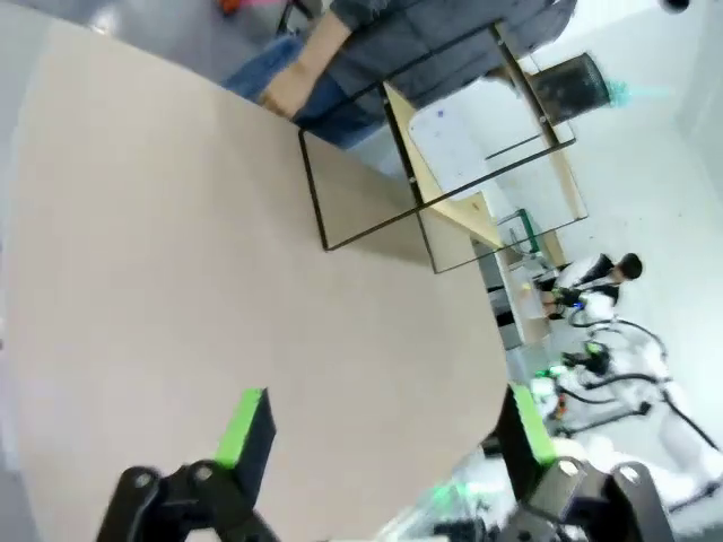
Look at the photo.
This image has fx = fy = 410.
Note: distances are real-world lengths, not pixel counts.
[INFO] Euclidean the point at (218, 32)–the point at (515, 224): 1.94 m
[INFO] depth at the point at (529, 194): 3.45 m
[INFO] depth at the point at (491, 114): 2.46 m
